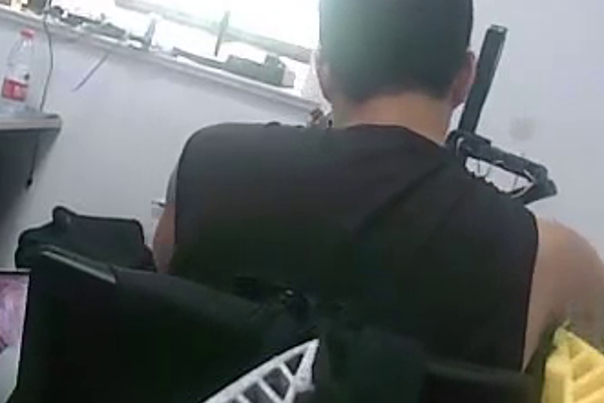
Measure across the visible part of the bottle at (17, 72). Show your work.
True size ≈ 22.6 cm
Edge pixels: (12, 98), (28, 29)
Size in pixels = √((28 - 12)² + (98 - 29)²) = 71 px
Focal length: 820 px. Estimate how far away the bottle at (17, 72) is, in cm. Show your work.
Distance = focal length · true size / size in pixels = 820 · 22.6 / 71 = 261.0 cm
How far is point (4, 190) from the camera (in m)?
2.718
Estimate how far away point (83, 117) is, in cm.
266.3
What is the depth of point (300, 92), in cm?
255.3
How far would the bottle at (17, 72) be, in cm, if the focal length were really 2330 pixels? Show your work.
Distance = focal length · true size / size in pixels = 2330 · 22.6 / 71 = 741.7 cm
